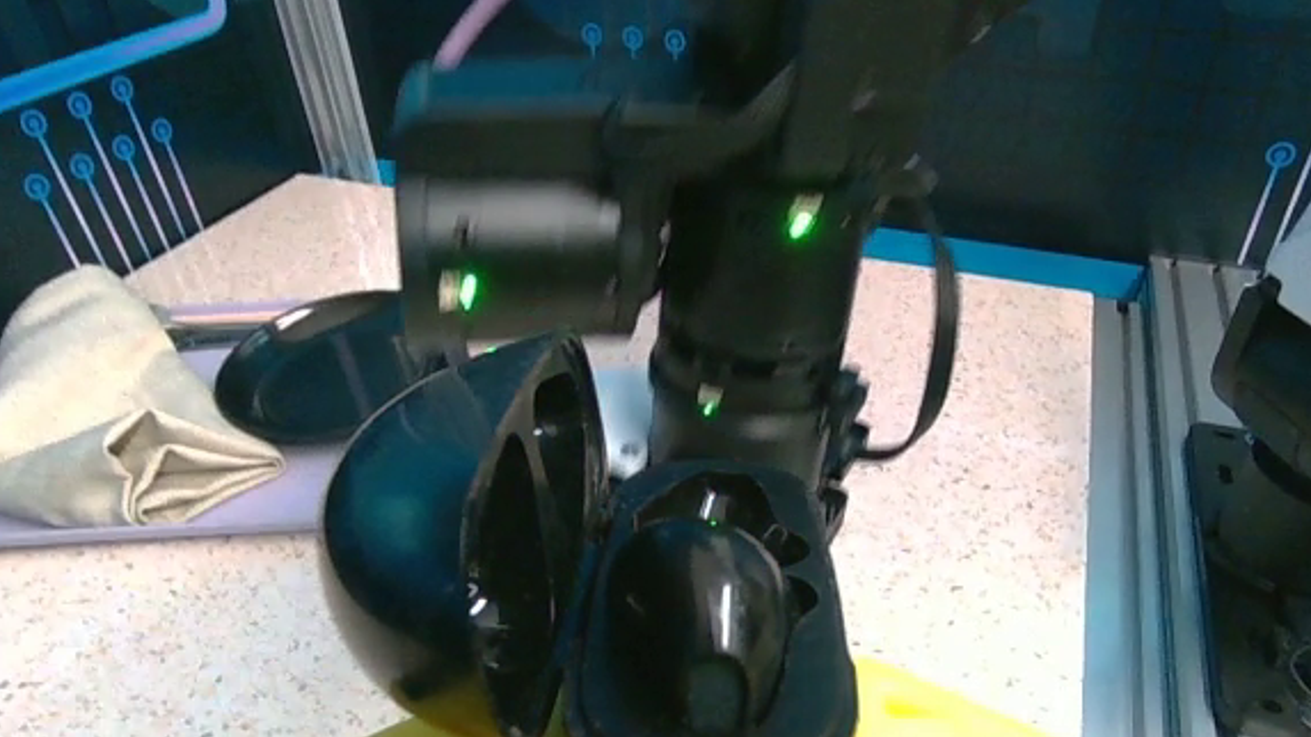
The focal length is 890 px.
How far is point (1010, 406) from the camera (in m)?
0.532
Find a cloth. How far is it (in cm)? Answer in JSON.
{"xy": [99, 433], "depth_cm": 43.8}
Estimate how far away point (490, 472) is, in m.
0.064
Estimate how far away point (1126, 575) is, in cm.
43.2
